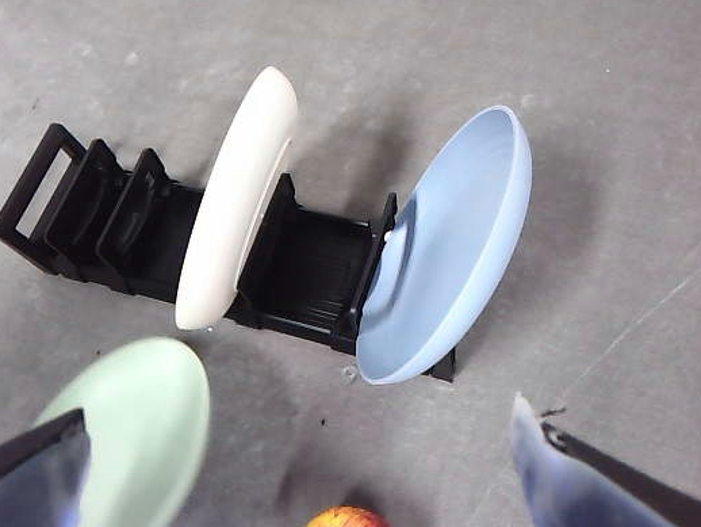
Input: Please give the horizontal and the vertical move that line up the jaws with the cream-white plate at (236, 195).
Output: The move is 1.6 inches to the left and 0.2 inches up.
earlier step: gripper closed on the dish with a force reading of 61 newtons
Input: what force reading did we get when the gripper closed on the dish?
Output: the force reading was 61 newtons.
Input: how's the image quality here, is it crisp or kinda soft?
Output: a bit soft and grainy
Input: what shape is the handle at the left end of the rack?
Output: it's a rectangular loop with an open middle.
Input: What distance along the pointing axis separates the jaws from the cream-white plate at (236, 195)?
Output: Estimated 9.7 inches.
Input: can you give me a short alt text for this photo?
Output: a robot gripper's view of pastel dishes and a black rack on a grey surface.
